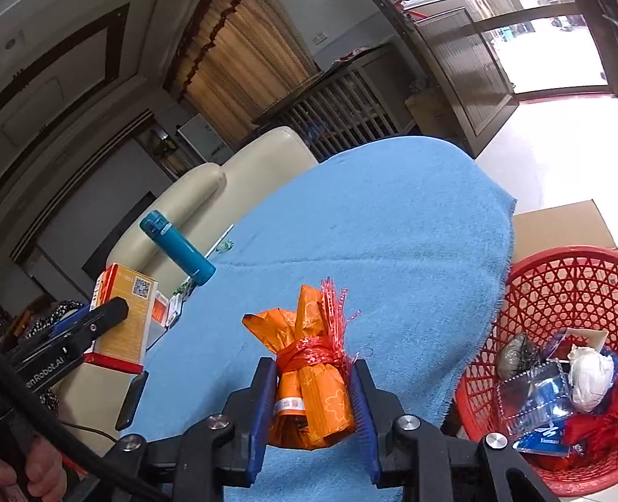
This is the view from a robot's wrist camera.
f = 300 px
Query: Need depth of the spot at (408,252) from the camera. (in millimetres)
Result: 312
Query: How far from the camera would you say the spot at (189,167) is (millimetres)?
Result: 4749
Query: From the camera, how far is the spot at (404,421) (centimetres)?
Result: 7.1
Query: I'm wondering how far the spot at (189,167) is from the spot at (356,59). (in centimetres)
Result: 381.8
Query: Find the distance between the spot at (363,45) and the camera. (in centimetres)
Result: 219.2
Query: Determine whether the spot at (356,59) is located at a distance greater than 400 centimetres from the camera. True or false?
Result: false
